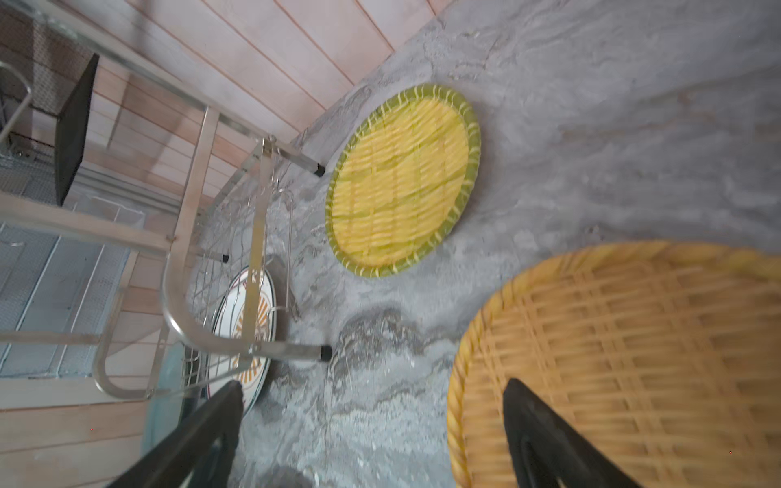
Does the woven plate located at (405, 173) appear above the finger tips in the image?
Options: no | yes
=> yes
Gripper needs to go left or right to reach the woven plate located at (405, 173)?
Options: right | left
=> right
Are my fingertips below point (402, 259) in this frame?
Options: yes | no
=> yes
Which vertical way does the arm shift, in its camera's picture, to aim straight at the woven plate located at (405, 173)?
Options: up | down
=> up
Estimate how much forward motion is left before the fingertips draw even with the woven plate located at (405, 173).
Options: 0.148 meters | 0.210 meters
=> 0.210 meters
